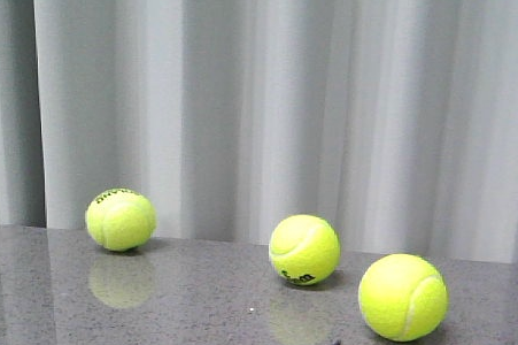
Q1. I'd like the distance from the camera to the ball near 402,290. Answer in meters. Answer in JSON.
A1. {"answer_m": 0.404}

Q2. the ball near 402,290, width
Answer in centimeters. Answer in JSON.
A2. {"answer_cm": 6.6}

